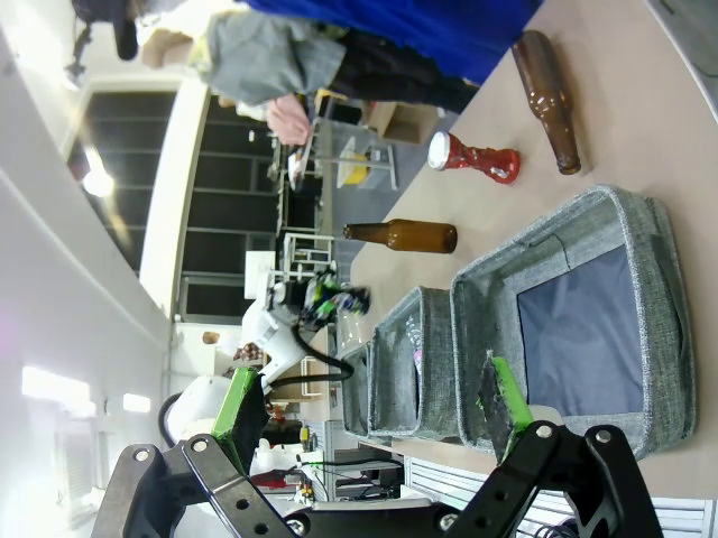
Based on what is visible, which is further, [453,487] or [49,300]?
[49,300]

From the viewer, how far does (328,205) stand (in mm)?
5219

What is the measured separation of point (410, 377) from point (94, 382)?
2.944m

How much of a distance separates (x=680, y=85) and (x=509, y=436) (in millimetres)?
360

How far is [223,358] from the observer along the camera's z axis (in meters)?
4.910

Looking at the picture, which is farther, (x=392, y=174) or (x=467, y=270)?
(x=392, y=174)

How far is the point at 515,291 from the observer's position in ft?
1.651

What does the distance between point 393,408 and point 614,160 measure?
613mm

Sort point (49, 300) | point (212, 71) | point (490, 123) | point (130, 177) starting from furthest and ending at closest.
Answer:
point (130, 177), point (49, 300), point (212, 71), point (490, 123)

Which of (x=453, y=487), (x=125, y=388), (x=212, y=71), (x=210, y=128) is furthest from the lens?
(x=210, y=128)

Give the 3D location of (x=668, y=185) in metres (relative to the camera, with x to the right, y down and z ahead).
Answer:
(0.275, -0.082, 0.286)

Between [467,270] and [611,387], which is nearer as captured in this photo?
[611,387]

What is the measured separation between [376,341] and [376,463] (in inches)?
81.10

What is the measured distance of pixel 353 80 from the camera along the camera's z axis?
1.399 meters

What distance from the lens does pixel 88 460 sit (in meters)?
2.357

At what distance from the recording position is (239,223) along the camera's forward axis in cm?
506.4

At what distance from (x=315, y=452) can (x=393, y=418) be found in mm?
1737

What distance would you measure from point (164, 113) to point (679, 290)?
562.8cm

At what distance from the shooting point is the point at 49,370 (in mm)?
2046

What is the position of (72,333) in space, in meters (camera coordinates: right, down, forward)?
(-2.030, 0.396, 2.384)

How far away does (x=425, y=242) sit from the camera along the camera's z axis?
679 mm

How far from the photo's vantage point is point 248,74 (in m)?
1.264

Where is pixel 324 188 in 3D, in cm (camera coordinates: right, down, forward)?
(-43.2, -109.2, 496.4)
